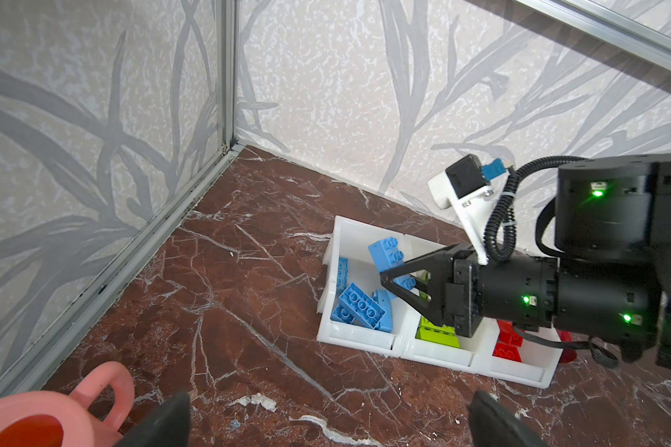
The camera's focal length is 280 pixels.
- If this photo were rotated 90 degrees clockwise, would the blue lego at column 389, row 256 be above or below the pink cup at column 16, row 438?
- Below.
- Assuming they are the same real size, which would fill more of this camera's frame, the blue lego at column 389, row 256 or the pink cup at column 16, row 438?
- The pink cup.
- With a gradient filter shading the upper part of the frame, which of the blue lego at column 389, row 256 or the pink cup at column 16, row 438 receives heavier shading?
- The blue lego.
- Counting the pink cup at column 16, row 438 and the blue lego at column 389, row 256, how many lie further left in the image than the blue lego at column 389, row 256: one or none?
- One.
